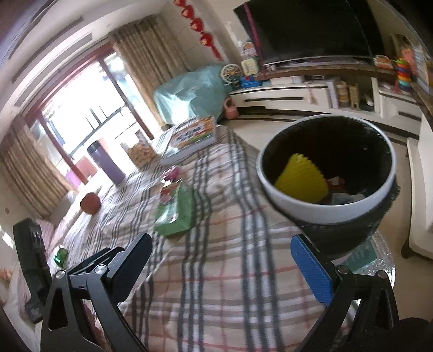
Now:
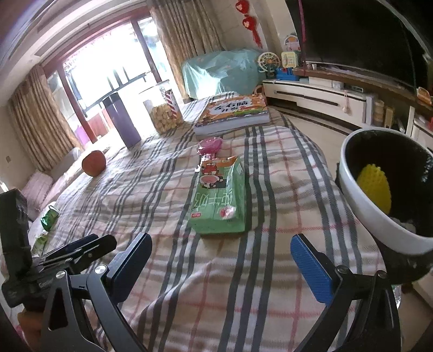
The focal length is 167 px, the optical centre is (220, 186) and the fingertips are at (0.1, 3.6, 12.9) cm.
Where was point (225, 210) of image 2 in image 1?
[173, 216]
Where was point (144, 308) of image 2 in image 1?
[135, 291]
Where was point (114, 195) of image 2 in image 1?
[111, 225]
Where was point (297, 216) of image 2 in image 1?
[223, 212]
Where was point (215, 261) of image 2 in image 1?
[172, 250]
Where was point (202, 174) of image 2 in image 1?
[161, 197]
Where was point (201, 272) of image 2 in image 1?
[164, 259]
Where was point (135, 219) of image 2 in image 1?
[127, 238]
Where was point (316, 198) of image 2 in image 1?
[235, 195]
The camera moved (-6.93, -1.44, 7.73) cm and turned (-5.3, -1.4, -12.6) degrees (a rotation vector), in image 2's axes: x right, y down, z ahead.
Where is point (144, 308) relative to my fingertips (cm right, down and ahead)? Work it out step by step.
Same point in image 1: (135, 291)
Lens distortion: too large to triangulate
Estimated depth ≈ 11.8 cm
Right of the camera ≈ -7.4 cm
Down from the camera ≈ 12.0 cm
Offset = (right, down, depth) - fingertips = (-7.4, 12.0, 11.8) - (0.1, 3.6, 12.9) = (-7.5, 8.4, -1.1) cm
Between the fingers? no
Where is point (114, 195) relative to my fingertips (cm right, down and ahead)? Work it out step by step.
Same point in image 1: (111, 225)
Lens distortion: too large to triangulate
Estimated depth ≈ 28.0 cm
Right of the camera ≈ -20.7 cm
Down from the camera ≈ 1.9 cm
Offset = (right, down, depth) - fingertips = (-20.7, 1.9, 28.0) - (0.1, 3.6, 12.9) = (-20.8, -1.7, 15.1) cm
Between the fingers? no
